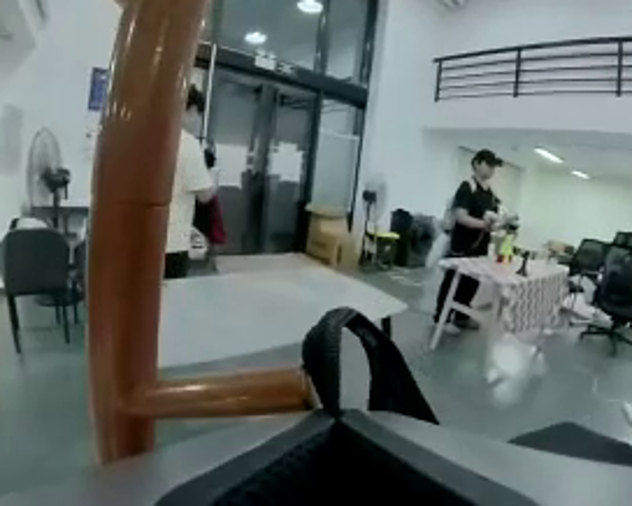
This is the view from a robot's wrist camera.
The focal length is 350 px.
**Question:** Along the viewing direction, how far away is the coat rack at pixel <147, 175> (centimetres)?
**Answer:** 12.7 centimetres.

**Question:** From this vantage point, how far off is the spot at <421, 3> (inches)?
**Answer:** 206.7 inches.

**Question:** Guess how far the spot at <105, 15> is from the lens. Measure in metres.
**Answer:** 3.010 metres.

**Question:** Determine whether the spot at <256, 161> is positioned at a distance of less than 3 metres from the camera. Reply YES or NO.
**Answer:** NO.

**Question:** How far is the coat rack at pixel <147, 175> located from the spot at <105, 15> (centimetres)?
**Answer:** 442.0 centimetres.

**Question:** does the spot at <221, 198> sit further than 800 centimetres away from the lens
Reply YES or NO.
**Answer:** NO.

